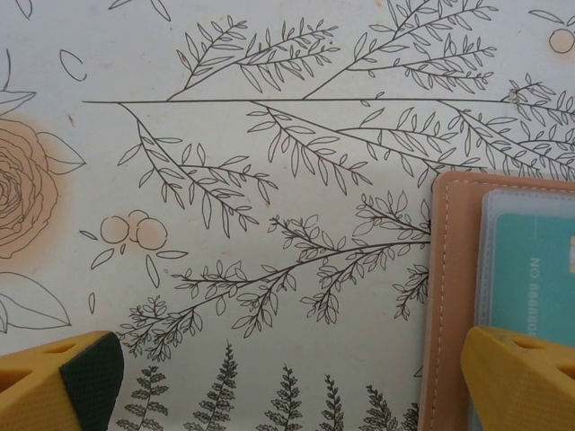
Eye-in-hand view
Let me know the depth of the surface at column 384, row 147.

10.8 cm

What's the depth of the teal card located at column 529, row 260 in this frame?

10.2 cm

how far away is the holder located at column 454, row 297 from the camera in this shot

10.6 cm

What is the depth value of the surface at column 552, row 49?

11.2 cm

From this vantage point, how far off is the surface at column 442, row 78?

11.0 cm

